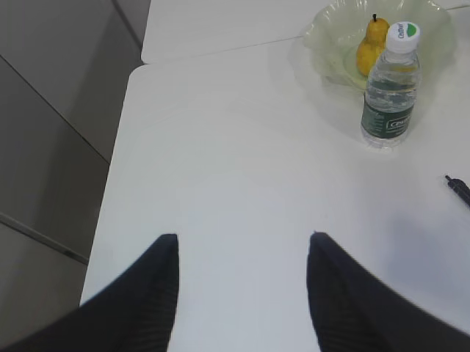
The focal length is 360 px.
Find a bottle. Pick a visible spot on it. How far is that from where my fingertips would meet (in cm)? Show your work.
Where the fingertips would meet: at (242, 259), depth ≈ 12.0 cm
Bottle: at (393, 80), depth ≈ 40.7 cm
Forward = object depth - fingertip depth = 40.7 - 12.0 = 28.7 cm
Right of the fingertips ≈ 17.5 cm
Down from the fingertips ≈ -12.6 cm
Distance = sqrt(forward^2 + right^2 + down^2) = sqrt(28.7^2 + 17.5^2 + (-12.6)^2) = 35.9 cm
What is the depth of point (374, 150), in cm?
50.6
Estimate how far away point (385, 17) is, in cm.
61.2
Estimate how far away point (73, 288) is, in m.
1.069
